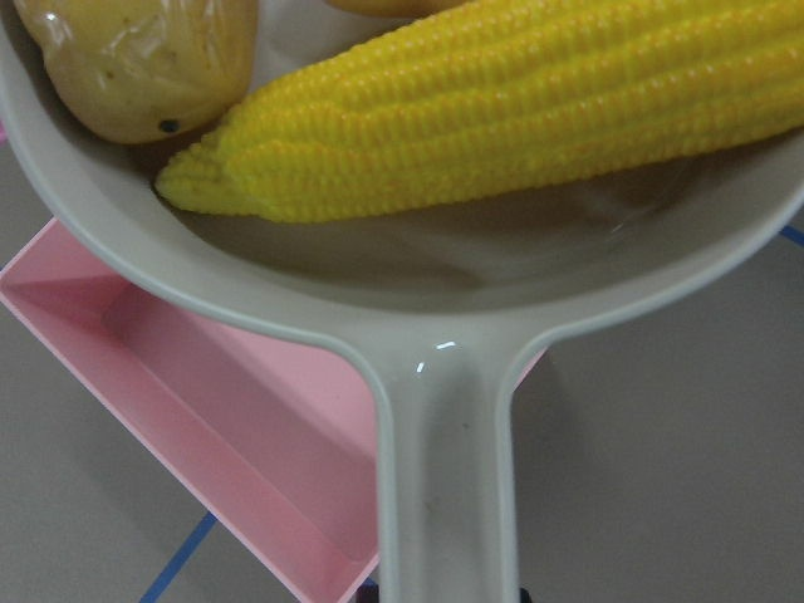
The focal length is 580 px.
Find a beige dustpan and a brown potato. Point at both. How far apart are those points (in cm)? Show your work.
Beige dustpan: at (440, 491), depth ≈ 11.1 cm
Brown potato: at (140, 63), depth ≈ 12.8 cm
Gap in the image plane ≈ 11.0 cm
Depth gap = 12.8 - 11.1 = 1.7 cm
Distance = sqrt(gap in the image plane^2 + depth gap^2) = sqrt(11.0^2 + 1.7^2) = 11.1 cm
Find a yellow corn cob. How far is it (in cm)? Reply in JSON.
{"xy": [501, 113], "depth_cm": 11.2}
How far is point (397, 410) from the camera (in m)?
0.11
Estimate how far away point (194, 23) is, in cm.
12.8
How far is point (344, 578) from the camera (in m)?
0.36
